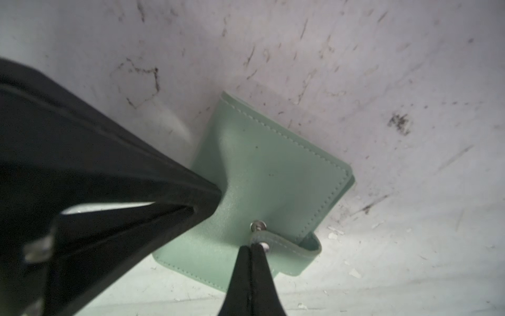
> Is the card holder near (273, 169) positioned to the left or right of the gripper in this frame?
Right, no doubt.
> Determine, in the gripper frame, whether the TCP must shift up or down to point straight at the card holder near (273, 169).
Go up.
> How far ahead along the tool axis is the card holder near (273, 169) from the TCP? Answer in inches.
Around 0.5 inches to go.
